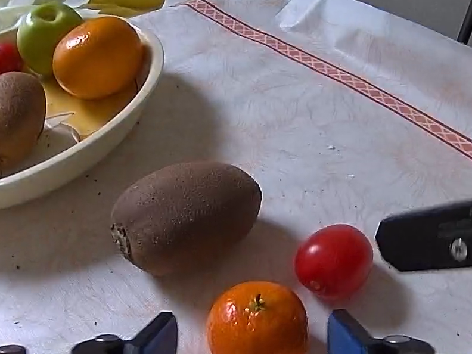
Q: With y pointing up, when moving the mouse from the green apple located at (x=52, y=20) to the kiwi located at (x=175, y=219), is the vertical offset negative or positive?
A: Negative.
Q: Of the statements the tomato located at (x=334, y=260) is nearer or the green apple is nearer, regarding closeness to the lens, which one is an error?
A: The green apple is nearer.
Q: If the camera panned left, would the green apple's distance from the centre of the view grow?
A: No.
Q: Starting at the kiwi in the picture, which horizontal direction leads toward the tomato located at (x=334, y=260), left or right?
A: Right.
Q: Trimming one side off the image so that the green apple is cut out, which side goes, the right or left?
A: Left.
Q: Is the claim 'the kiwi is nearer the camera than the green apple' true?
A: Yes.
